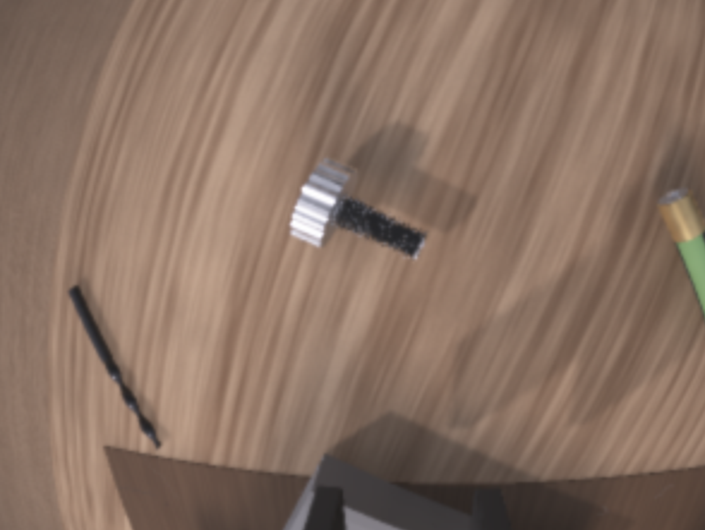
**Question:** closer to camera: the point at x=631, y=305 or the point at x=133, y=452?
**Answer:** The point at x=631, y=305.

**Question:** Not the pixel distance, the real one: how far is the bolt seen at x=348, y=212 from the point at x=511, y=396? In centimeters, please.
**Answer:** 6.4 cm.

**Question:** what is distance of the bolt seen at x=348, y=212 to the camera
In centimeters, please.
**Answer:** 8.9 cm.

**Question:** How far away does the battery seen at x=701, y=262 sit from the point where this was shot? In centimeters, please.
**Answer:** 8.0 cm.

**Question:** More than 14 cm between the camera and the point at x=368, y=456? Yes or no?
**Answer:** No.

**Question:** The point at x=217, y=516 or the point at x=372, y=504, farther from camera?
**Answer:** The point at x=217, y=516.

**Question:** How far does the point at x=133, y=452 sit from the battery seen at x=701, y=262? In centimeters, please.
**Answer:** 18.3 cm.

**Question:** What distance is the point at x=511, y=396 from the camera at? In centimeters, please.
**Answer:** 10.1 cm.

